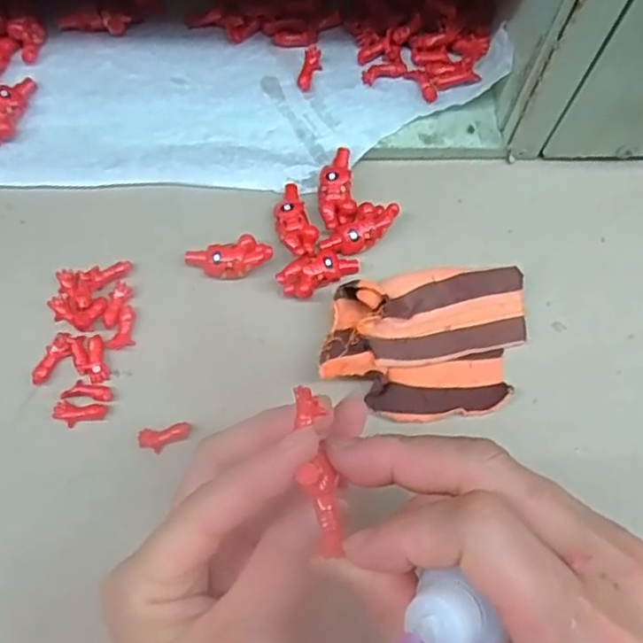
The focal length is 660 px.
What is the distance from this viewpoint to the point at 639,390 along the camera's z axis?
319 millimetres

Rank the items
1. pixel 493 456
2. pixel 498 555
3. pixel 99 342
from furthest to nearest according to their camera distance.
pixel 99 342, pixel 493 456, pixel 498 555

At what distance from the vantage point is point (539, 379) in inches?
12.57

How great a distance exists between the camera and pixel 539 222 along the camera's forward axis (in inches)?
13.44

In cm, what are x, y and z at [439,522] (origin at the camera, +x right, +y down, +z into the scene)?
(3.0, 5.1, 16.7)

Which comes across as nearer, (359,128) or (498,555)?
(498,555)

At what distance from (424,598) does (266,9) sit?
0.303 m

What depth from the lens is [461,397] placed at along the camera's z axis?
0.311m

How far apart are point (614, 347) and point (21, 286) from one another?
11.61 inches

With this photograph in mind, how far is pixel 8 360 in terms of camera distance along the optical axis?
31.1 centimetres

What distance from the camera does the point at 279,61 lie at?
34.8 cm

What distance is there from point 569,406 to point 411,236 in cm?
11.5

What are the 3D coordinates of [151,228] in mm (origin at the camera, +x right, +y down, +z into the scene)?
(-87, -48, 337)

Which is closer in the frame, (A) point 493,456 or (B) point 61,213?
(A) point 493,456

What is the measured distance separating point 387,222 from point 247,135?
0.087 meters

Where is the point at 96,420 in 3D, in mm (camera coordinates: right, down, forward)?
(-104, 46, 304)

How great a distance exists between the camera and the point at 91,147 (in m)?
0.336

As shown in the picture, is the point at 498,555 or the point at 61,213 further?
the point at 61,213

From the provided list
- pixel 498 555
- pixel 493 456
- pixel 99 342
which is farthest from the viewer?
pixel 99 342

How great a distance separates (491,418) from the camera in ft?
1.018

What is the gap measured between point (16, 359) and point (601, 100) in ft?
1.000

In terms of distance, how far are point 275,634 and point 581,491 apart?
0.579 ft

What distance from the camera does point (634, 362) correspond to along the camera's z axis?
0.322 metres
